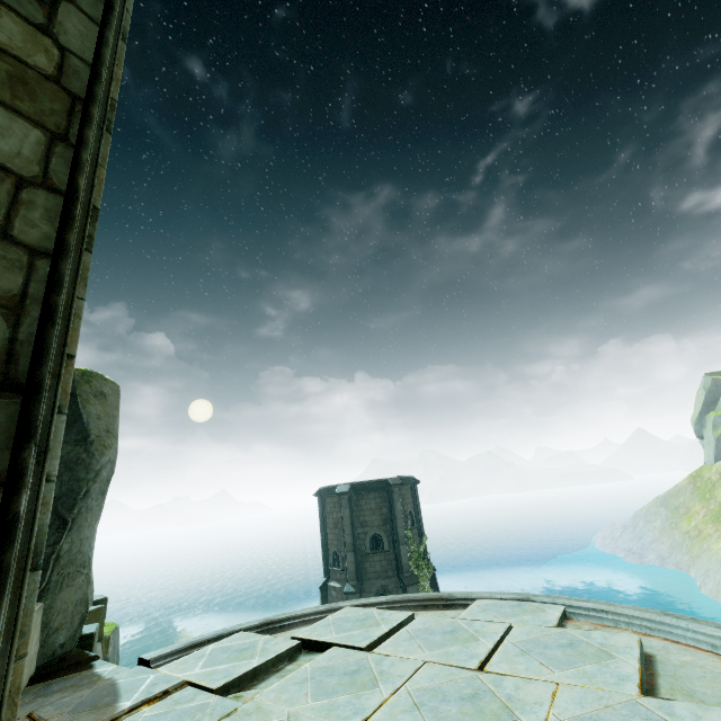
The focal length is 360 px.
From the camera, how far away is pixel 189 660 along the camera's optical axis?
329cm

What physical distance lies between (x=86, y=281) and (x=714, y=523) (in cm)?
6932

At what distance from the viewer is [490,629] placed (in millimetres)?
3154

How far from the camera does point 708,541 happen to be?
1804 inches

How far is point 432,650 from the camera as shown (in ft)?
9.48

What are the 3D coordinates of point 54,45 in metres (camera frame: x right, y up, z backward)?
(-2.41, 2.48, -2.84)

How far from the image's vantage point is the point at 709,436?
56.7 meters

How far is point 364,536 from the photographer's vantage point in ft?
72.9

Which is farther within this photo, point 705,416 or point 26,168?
point 705,416

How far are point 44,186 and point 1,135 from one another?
35 centimetres

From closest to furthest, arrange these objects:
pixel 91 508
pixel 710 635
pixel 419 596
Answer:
pixel 710 635 < pixel 91 508 < pixel 419 596

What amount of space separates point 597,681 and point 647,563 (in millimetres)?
68027

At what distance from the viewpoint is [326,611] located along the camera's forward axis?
430 cm

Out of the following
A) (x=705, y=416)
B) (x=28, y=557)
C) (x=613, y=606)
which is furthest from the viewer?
(x=705, y=416)

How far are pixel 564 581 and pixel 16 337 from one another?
75.6 meters

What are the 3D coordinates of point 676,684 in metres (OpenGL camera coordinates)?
(1.95, -2.00, -2.22)

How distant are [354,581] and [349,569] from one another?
691 mm

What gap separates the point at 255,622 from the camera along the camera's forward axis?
4.12 meters

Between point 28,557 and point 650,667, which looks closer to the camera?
point 28,557

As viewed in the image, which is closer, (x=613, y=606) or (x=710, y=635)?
(x=710, y=635)

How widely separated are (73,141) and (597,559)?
78465 mm

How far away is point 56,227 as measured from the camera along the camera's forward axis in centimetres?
248

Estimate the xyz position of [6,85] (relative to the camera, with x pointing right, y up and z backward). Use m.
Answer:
(-2.43, 1.89, -2.47)
